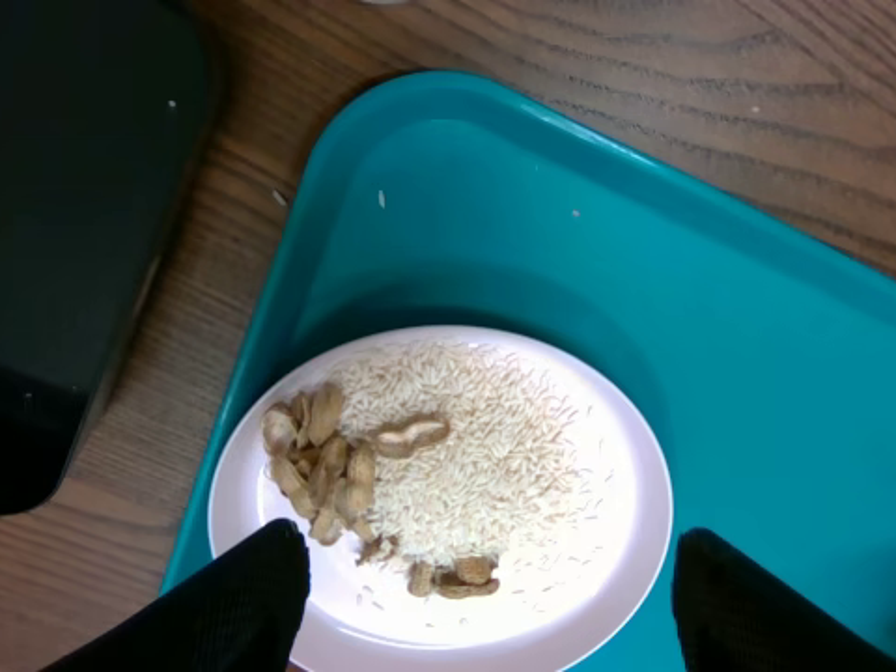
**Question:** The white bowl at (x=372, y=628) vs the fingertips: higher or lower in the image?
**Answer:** In the image, the white bowl at (x=372, y=628) appears lower than the fingertips.

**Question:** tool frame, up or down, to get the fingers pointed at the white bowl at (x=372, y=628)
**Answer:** You'd move down.

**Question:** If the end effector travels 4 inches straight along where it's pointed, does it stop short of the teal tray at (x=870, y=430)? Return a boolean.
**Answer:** True

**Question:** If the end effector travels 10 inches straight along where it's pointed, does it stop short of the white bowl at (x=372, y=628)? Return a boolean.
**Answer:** False

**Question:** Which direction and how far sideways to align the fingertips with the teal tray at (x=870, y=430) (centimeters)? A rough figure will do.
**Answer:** Should be 17 centimeters to the right.

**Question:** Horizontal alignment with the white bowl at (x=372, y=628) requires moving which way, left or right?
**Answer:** Easy: left.

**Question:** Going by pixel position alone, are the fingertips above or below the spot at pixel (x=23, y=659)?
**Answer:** The fingertips appear above the spot at pixel (x=23, y=659) in the picture.

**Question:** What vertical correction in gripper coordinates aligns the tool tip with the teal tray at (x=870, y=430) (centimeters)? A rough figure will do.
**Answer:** It's 8 centimeters down.

